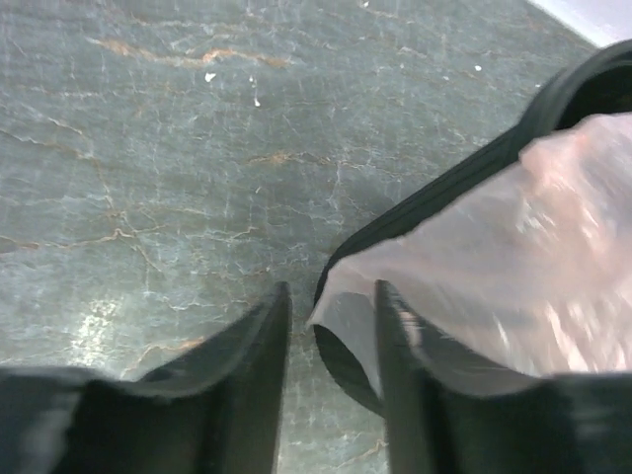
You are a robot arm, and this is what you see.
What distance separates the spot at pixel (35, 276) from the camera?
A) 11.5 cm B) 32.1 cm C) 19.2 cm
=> B)
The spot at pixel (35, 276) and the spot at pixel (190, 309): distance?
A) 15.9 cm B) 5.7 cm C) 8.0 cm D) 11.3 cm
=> D)
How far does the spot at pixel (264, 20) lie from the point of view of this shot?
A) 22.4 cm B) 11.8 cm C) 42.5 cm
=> C)
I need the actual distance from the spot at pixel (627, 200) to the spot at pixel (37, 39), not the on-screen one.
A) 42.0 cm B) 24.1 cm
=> A)
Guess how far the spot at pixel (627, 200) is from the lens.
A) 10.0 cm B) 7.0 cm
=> A)
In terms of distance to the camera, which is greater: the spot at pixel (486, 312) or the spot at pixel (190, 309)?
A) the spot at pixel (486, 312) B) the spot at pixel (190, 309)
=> B)
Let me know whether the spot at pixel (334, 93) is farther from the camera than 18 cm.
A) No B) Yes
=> B)
